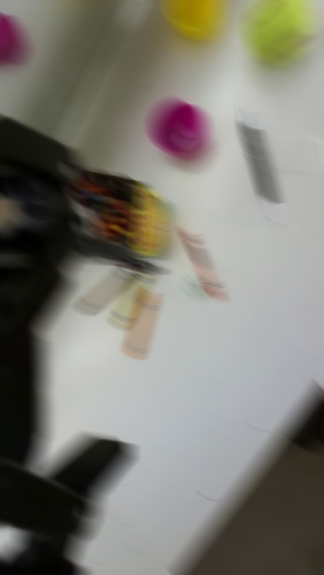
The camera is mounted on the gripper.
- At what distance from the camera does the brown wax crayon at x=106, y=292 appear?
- approximately 44.7 cm
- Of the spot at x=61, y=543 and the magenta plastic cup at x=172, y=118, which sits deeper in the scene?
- the magenta plastic cup at x=172, y=118
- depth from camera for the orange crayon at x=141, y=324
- approximately 43.3 cm
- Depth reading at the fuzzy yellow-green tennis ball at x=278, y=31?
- approximately 34.0 cm
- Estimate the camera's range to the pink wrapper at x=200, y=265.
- approximately 41.0 cm
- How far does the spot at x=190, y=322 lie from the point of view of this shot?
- approximately 42.1 cm
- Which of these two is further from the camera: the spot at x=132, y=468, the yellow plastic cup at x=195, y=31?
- the spot at x=132, y=468
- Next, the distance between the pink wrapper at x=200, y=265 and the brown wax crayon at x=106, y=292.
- approximately 13.3 cm
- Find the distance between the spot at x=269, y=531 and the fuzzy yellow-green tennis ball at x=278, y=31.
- approximately 154.1 cm
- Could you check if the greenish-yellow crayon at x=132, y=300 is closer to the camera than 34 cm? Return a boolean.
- false
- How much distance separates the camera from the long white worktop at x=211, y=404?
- approximately 41.7 cm
